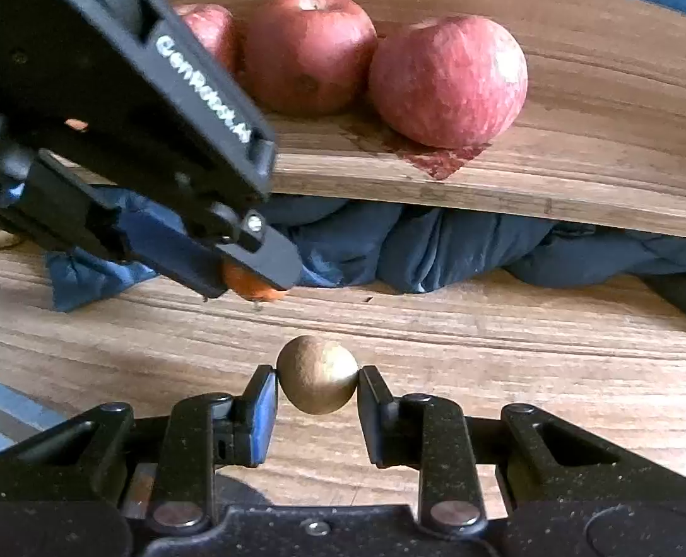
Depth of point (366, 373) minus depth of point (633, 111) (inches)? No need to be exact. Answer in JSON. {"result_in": -4}
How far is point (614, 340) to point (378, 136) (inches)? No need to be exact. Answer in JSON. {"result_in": 6}
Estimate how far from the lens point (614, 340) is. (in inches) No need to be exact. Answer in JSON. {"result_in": 8}
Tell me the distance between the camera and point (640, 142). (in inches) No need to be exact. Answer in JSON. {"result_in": 8}
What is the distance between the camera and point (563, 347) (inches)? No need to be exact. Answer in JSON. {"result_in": 8}
